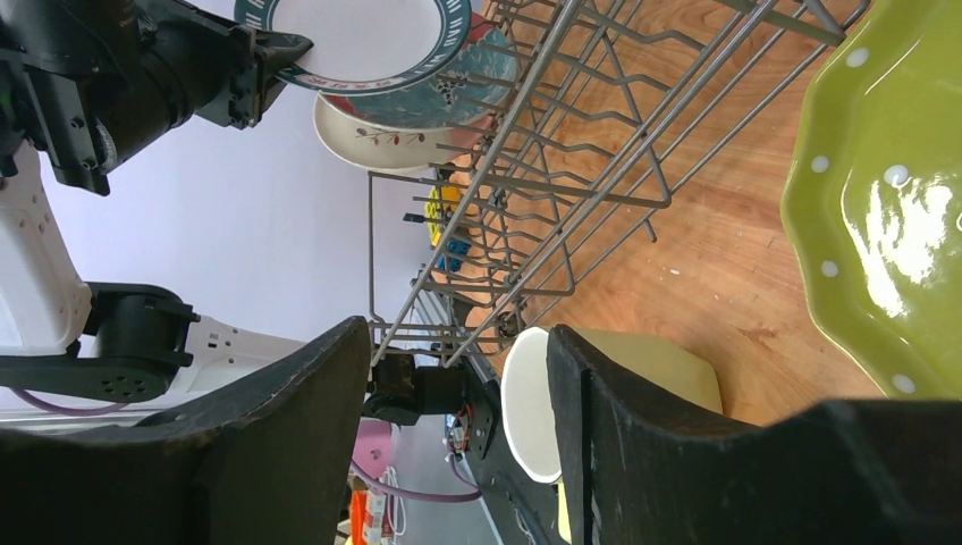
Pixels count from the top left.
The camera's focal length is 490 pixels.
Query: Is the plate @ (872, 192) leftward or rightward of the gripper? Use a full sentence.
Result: To line up with the plate @ (872, 192), the gripper must shift right.
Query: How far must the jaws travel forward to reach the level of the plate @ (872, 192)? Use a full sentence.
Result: The gripper's remaining advance to be level with the plate @ (872, 192) is 2.6 inches.
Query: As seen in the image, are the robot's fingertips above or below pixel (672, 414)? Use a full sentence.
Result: In the image, the robot's fingertips are above pixel (672, 414).
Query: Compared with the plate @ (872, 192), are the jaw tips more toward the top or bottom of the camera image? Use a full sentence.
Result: The jaw tips are nearer the bottom of the camera image than the plate @ (872, 192).
